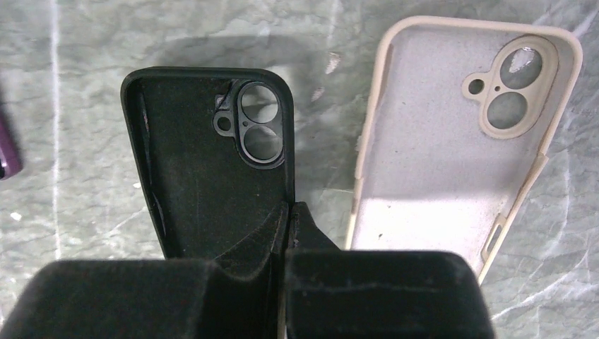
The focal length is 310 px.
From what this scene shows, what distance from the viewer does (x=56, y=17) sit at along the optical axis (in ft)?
0.461

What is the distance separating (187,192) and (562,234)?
198mm

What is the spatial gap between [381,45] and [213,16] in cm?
7.3

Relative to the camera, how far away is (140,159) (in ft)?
0.497

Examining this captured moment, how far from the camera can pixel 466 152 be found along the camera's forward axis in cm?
14.3

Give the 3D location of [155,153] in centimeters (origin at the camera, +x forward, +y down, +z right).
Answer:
(15.4, -0.7, -7.6)

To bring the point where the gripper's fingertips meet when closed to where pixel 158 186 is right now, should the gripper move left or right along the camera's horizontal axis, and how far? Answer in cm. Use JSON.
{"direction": "left", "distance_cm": 7.2}

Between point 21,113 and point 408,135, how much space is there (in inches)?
8.06

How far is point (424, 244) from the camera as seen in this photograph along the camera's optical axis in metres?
0.166

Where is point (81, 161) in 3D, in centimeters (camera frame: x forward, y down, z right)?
(17.4, -0.4, -12.8)

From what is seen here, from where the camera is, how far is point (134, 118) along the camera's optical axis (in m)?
0.144

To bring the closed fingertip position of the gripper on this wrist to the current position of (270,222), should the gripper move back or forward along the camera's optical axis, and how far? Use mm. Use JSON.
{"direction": "back", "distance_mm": 39}

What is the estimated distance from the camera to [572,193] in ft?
0.487

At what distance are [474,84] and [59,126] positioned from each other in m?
0.210

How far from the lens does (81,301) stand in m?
0.031

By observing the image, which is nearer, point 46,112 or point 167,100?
point 167,100

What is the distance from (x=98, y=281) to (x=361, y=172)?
0.433 feet

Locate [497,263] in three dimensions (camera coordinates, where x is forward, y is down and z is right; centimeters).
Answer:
(17.1, 5.4, 10.9)

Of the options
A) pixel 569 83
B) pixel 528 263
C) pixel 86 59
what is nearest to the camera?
pixel 569 83

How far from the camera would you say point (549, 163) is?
14.3 centimetres

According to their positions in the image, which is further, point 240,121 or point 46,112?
point 46,112

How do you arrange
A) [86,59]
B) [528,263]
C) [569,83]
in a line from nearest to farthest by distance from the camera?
[569,83], [86,59], [528,263]

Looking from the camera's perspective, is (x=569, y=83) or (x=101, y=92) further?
(x=101, y=92)

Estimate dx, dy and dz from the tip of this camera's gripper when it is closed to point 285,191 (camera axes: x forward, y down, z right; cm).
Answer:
(0.6, -0.7, -0.4)

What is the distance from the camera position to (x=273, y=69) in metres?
0.140

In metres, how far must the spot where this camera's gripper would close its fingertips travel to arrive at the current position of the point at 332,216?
0.031
